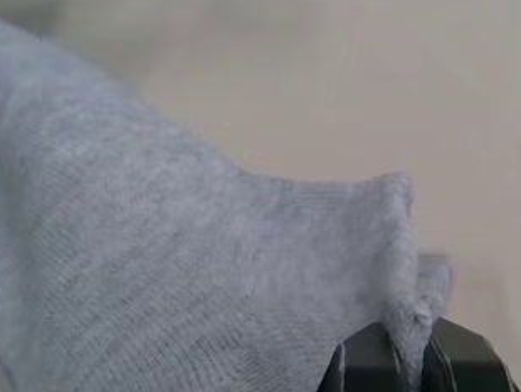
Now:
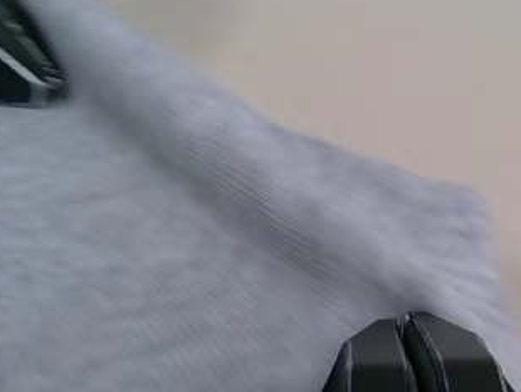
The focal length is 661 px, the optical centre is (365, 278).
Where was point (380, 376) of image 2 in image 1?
on the gripper
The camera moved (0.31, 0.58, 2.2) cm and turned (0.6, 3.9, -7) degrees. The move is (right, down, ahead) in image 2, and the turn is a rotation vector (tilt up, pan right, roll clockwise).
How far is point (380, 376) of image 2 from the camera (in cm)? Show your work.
Match in image 1: it moves with the camera, so can't triangulate
Estimated depth ≈ 7.2 cm
